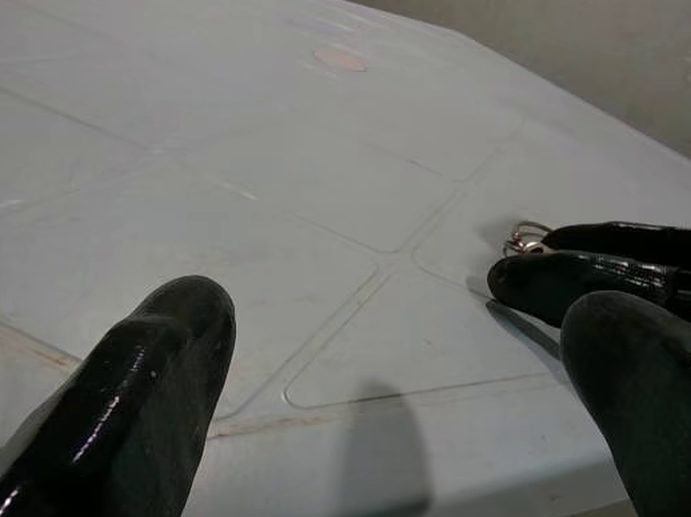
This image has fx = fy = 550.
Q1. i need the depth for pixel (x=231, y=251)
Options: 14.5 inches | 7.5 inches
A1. 7.5 inches

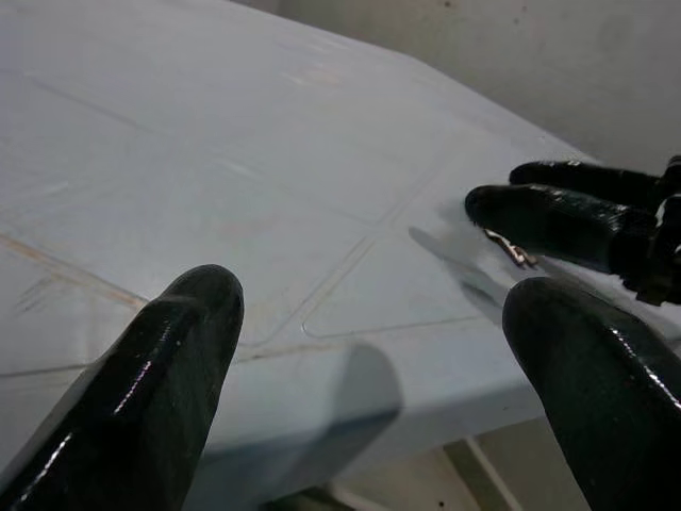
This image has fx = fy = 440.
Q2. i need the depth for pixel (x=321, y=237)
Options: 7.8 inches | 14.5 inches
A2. 7.8 inches

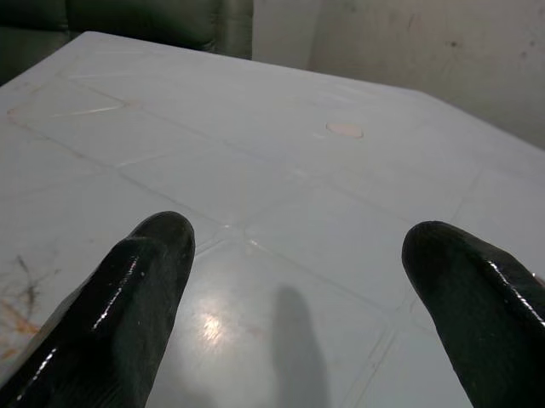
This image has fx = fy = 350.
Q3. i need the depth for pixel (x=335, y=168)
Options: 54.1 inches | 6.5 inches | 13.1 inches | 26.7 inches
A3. 13.1 inches

